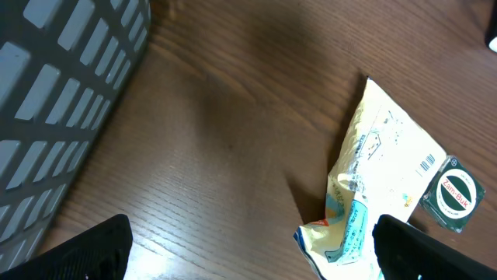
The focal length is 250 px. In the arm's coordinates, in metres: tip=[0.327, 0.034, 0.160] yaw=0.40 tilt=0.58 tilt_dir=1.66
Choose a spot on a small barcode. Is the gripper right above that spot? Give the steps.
Small barcode: pixel (425, 164)
Going straight down, the gripper lands at: (217, 187)
Gap right in the picture ≈ 0.214 m
Gap up in the picture ≈ 0.025 m
Picture right, in the arm's axes = (cos(yaw), sin(yaw)) = (cos(0.40), sin(0.40)) = (0.921, 0.389)
Picture up, in the arm's axes = (-sin(yaw), cos(yaw)) = (-0.389, 0.921)
Move = gap right × picture right + gap up × picture up = 0.214 × (0.921, 0.389) + 0.025 × (-0.389, 0.921) = (0.187, 0.106) m
Goal = tip + move = (0.327, 0.034) + (0.187, 0.106) = (0.514, 0.140) m
Length of the move = √(0.187² + 0.106²) = 0.215 m
Lined up (within 0.02 m)? 0.215 ≥ 0.02, so no
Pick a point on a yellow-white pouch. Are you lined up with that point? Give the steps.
Yellow-white pouch: pixel (387, 166)
Going straight down, the gripper lands at: (217, 187)
Gap right in the picture ≈ 0.163 m
Gap up in the picture ≈ 0.023 m
Picture right, in the arm's axes = (cos(yaw), sin(yaw)) = (cos(0.40), sin(0.40)) = (0.921, 0.389)
Picture up, in the arm's axes = (-sin(yaw), cos(yaw)) = (-0.389, 0.921)
Move = gap right × picture right + gap up × picture up = 0.163 × (0.921, 0.389) + 0.023 × (-0.389, 0.921) = (0.141, 0.085) m
Goal = tip + move = (0.327, 0.034) + (0.141, 0.085) = (0.468, 0.119) m
Length of the move = √(0.141² + 0.085²) = 0.165 m
Lined up (within 0.02 m)? 0.165 ≥ 0.02, so no
